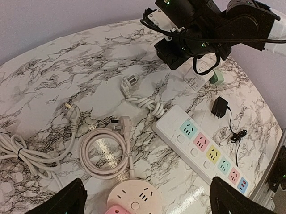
(1) Tell me the distance from the viewpoint to pixel (x=243, y=92). Measure in meters. Return JSON.
Solution: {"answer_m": 0.472}
(2) How far is the long white power strip at (x=201, y=145) from where the picture was taken (meters)? Return JSON.
Solution: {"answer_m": 0.309}
(3) distance from pixel (x=244, y=55) to the long white power strip at (x=201, y=145) (meters)? Return JSON.
Solution: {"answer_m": 0.487}
(4) Camera distance of pixel (x=248, y=169) (meters)? Return JSON.
Solution: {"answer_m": 0.346}
(5) closest to cam between pixel (x=244, y=55) and pixel (x=93, y=51)? Return JSON.
Solution: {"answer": "pixel (x=93, y=51)"}
(6) how about pixel (x=65, y=90), is it farther than 0.7 m from the camera
Return JSON.
Solution: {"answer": false}
(7) please estimate depth for pixel (x=59, y=59)
Measure in meters. Return JSON.
Solution: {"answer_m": 0.351}
(8) Give me the depth of pixel (x=201, y=144). Measure in meters. Return JSON.
Solution: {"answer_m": 0.310}
